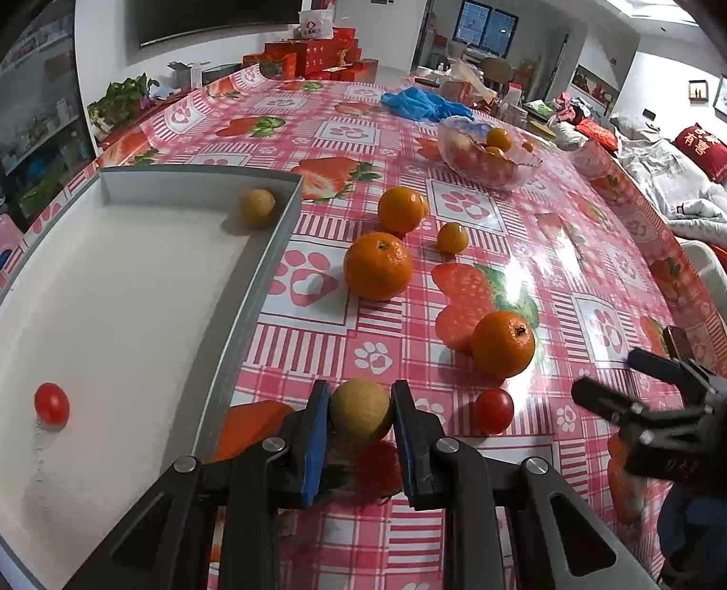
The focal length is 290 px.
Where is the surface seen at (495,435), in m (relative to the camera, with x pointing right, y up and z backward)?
(0.070, -0.073, -0.131)

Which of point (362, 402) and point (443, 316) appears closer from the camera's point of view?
point (362, 402)

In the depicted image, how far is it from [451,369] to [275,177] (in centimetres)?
16.6

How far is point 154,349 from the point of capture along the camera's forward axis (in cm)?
12.7

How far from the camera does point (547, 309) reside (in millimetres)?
192

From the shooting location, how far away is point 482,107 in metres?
0.89

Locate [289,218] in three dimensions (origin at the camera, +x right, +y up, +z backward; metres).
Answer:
(-0.045, 0.047, -0.172)

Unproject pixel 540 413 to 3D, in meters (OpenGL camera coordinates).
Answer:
(0.105, -0.068, -0.140)

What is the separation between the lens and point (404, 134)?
349mm

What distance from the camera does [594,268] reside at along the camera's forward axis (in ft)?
0.80

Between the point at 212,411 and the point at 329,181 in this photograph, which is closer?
the point at 212,411

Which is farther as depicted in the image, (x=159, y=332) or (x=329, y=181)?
(x=329, y=181)

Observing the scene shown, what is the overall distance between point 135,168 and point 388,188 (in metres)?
0.23

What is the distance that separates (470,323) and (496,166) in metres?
0.18

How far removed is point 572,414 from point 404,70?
497.7 centimetres

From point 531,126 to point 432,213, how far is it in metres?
0.89

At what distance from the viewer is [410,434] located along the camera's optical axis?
7.9 centimetres

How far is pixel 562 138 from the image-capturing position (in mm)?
1797

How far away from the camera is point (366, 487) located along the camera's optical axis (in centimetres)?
10.9

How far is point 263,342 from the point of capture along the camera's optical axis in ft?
0.48

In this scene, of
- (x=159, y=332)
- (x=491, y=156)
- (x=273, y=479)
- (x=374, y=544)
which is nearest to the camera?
(x=273, y=479)

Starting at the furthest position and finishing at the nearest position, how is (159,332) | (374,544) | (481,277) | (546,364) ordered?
(481,277), (546,364), (159,332), (374,544)

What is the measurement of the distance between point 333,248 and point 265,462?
5.90 inches
